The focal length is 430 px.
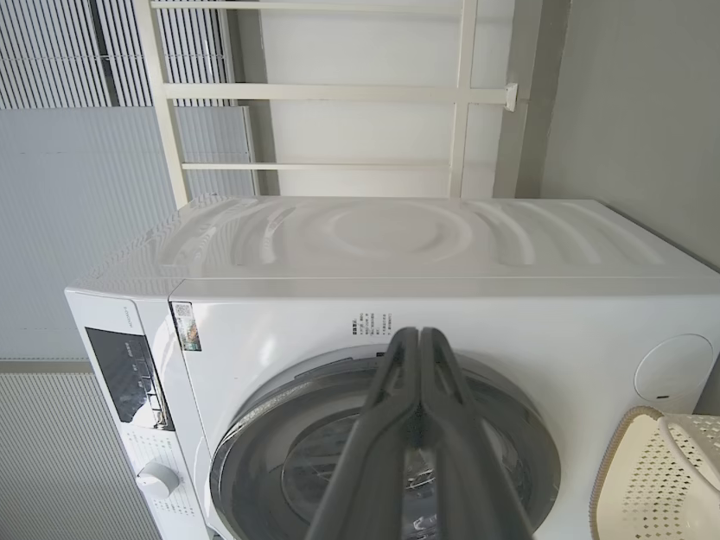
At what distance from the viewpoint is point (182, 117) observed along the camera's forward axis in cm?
123.1

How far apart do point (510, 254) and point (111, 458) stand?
2.061 m

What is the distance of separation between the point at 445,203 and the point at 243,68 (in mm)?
749

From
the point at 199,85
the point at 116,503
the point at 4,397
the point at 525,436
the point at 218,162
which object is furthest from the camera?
the point at 116,503

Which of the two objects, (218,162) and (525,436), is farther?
(218,162)

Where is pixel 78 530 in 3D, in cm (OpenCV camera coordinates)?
(-138.3, 128.2, 216.7)

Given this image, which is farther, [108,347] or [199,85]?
[199,85]

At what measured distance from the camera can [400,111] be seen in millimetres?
1139

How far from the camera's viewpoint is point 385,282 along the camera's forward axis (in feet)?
1.608

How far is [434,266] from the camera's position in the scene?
522mm

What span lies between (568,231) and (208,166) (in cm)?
98.5

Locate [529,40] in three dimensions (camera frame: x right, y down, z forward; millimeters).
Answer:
(415, -566, 994)

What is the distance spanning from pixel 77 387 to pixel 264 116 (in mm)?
1360

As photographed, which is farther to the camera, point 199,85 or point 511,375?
point 199,85

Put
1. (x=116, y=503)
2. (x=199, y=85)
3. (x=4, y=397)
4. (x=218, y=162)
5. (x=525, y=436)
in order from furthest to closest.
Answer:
1. (x=116, y=503)
2. (x=4, y=397)
3. (x=218, y=162)
4. (x=199, y=85)
5. (x=525, y=436)

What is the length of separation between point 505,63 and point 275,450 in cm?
111.3

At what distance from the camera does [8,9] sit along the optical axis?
1.212 meters

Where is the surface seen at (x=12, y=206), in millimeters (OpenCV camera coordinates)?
(-1115, -206, 1448)

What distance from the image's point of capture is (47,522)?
2.148 m

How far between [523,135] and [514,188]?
13.8cm

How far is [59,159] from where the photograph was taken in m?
1.376

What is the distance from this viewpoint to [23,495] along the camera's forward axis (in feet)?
6.787

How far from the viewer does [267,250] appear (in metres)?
0.576
